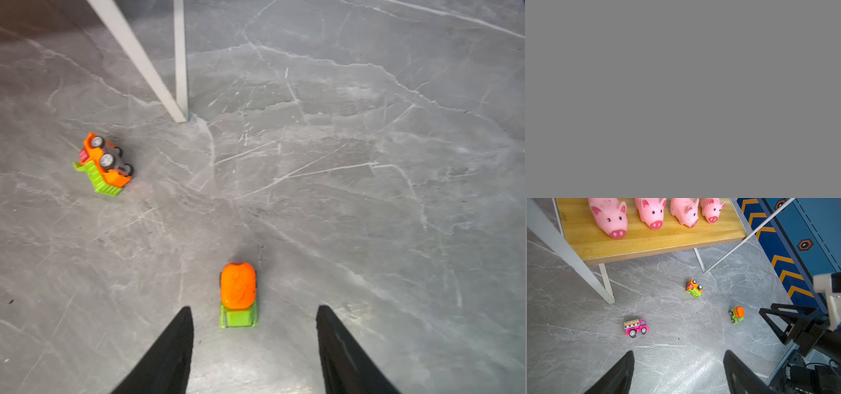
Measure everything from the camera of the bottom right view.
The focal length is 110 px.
Q1. How far ahead of the fingertips is the orange drum at (736, 314), measured along the gripper's pointing direction? No need to be exact.
A1. 215 millimetres.

Q2. depth from camera for the pink truck at (636, 328)
No need to be exact.
A2. 236 millimetres.

Q3. Looking at the gripper, is the pink truck at (636, 328) off to its left or its right?
A3. Left.

Q4. Determine if the orange drum at (736, 314) is positioned left of the end effector.
A4. No.

